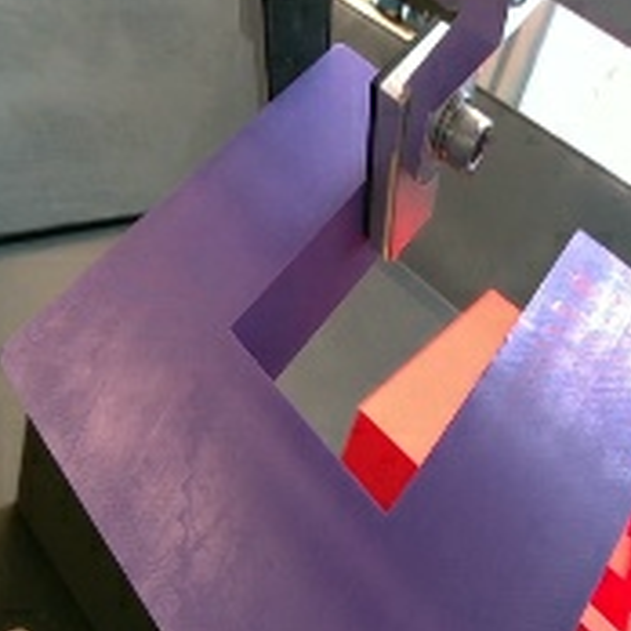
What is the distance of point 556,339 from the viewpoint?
10.9cm

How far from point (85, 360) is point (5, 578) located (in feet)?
0.45

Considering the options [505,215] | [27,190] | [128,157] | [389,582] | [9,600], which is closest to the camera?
[389,582]

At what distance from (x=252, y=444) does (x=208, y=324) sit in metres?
0.02

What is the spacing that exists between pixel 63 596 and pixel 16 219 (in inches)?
8.16

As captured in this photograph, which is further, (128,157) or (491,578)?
(128,157)

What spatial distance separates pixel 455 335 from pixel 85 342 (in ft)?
0.99

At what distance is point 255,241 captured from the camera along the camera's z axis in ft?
0.39

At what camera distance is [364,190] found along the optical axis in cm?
12.8

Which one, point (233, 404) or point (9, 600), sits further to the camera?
point (9, 600)

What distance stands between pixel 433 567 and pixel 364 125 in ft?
0.26

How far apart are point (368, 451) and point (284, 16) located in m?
0.18

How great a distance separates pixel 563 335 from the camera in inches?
4.30

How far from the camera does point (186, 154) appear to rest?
0.47 m

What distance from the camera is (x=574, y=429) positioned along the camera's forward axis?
0.331ft

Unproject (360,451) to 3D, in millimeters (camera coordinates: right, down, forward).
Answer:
(23, 50, 283)

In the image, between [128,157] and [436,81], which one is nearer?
[436,81]

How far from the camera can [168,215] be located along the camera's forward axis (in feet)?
0.40

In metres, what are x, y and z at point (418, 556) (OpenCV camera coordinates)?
(0.017, 0.029, 0.092)

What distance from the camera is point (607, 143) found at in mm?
567

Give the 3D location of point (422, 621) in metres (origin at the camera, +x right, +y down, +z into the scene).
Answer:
(0.017, 0.035, 0.088)

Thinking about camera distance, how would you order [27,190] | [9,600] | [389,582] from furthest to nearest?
[27,190] > [9,600] > [389,582]

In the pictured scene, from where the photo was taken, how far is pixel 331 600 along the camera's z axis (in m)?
0.09
